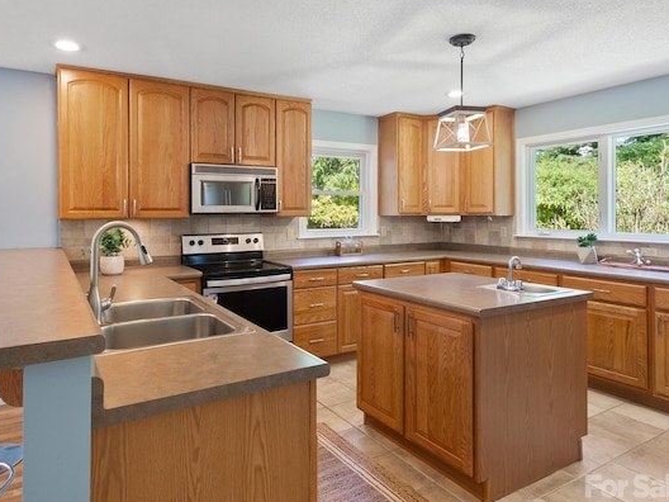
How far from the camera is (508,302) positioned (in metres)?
2.18

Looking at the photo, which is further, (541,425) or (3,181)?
(3,181)

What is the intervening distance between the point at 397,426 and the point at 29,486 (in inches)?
80.2

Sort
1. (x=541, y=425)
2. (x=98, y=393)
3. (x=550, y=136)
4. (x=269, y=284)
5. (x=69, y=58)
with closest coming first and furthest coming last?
(x=98, y=393) < (x=541, y=425) < (x=69, y=58) < (x=269, y=284) < (x=550, y=136)

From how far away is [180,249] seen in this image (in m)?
3.88

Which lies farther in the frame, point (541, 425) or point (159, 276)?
point (159, 276)

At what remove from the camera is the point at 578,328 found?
8.04 ft

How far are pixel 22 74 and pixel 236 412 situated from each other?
3.34 meters

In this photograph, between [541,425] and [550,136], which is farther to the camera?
[550,136]

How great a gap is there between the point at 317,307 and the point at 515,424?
6.66 ft

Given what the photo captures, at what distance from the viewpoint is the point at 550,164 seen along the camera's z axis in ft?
15.0

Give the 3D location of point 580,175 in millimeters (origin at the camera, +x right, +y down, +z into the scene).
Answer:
(2281, -704, 4355)

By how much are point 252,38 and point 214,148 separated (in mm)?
1164

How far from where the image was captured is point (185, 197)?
356 centimetres

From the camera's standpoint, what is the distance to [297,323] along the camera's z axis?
385 cm

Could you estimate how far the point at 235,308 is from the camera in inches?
138

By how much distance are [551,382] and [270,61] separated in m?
2.61

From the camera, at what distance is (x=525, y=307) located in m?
2.18

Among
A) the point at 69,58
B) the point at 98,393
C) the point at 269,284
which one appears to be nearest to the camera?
the point at 98,393

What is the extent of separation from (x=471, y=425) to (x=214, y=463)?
1.42 m

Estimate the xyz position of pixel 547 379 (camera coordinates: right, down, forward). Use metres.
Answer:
(1.05, 0.64, 2.33)

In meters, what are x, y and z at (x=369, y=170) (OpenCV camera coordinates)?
(0.37, -0.88, 5.00)

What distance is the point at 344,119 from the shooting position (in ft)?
15.6
